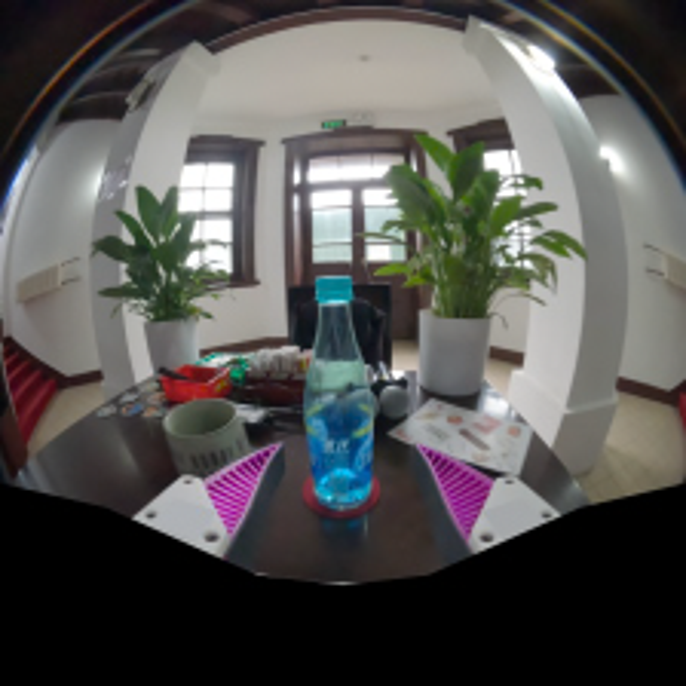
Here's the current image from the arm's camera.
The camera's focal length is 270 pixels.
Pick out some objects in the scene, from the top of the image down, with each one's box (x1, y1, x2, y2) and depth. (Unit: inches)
1. green potted plant: [92, 187, 230, 371], 22.3 in
2. blue plastic bottle: [303, 276, 374, 511], 8.4 in
3. black chair: [288, 297, 392, 368], 38.0 in
4. red tray: [159, 364, 233, 404], 21.4 in
5. gray-green cup: [162, 398, 251, 478], 12.3 in
6. printed paper sheet: [389, 398, 533, 475], 13.7 in
7. red round coaster: [303, 475, 380, 518], 10.0 in

